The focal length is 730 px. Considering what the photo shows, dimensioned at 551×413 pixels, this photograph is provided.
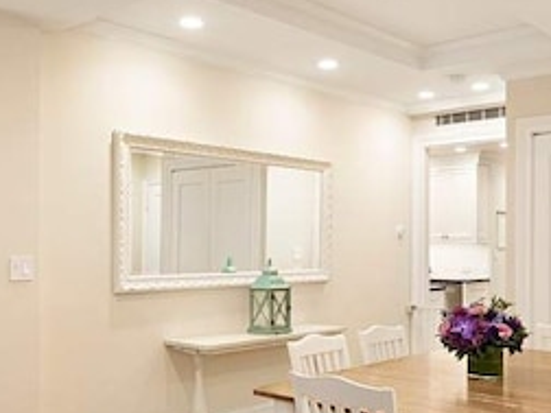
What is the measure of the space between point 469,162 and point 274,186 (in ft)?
10.6

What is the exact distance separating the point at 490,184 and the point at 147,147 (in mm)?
4700

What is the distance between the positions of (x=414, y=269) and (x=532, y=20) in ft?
9.30

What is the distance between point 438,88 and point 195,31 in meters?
2.32

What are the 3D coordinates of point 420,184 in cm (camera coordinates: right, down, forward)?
(129, -19, 659)

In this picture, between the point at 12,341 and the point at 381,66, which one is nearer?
the point at 12,341

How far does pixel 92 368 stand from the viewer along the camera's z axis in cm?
413

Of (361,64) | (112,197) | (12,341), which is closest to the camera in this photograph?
(12,341)

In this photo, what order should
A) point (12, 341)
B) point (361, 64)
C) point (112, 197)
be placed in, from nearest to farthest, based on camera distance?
1. point (12, 341)
2. point (112, 197)
3. point (361, 64)

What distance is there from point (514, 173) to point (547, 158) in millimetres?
245

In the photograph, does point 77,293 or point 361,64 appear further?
point 361,64

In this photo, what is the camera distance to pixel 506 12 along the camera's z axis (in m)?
4.51

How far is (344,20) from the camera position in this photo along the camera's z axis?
181 inches

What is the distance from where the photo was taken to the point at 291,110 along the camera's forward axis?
18.0 feet

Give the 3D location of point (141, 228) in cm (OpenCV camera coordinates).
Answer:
(-82, 14, 442)

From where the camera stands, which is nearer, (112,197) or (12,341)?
(12,341)

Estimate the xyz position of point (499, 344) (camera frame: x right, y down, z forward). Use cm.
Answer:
(91, 57, 299)

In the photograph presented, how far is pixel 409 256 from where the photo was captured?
21.4 ft

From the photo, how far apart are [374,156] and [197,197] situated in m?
2.05

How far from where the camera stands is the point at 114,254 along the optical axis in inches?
168

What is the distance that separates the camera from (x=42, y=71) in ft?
13.1

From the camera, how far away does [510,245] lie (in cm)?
523

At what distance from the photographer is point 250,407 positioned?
5.03 meters
